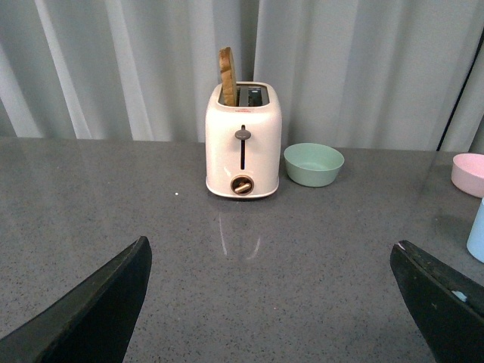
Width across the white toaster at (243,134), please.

4.7 in

